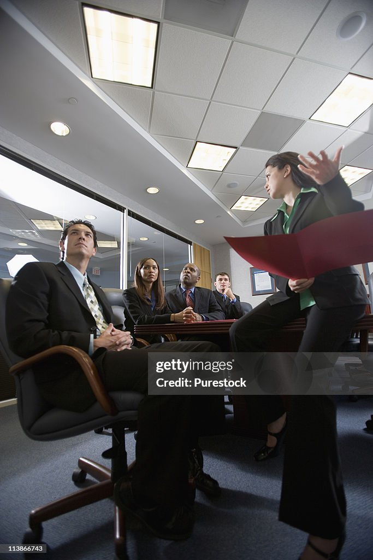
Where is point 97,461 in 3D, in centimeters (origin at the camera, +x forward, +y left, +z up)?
(152, 54, -110)

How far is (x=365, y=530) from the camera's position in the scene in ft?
2.95

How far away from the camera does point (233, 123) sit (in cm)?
324

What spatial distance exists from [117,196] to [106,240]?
861 millimetres

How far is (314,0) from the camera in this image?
2006mm

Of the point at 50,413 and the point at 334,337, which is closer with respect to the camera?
the point at 334,337

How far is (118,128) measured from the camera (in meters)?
3.18

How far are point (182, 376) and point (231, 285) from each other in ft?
21.6

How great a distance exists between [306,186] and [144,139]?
3.10 m

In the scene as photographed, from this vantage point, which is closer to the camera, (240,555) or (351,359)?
(240,555)

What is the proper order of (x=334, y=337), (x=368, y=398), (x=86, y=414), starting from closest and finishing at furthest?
(x=334, y=337) → (x=86, y=414) → (x=368, y=398)

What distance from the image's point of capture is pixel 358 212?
22.6 inches

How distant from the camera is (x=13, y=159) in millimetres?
3268

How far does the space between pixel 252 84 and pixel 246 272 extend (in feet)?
16.1

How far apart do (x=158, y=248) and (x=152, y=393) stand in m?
5.21

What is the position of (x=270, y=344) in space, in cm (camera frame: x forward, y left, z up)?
(151, -50, -39)

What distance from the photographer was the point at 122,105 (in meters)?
2.98

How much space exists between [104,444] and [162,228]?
4.77m

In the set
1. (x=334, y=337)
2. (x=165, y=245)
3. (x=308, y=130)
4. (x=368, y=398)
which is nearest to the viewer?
(x=334, y=337)

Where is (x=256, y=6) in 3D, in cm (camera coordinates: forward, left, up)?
(204, -57, 222)

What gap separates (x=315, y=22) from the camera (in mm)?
2143

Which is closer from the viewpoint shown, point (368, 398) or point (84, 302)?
point (84, 302)

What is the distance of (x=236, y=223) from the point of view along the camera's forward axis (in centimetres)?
591
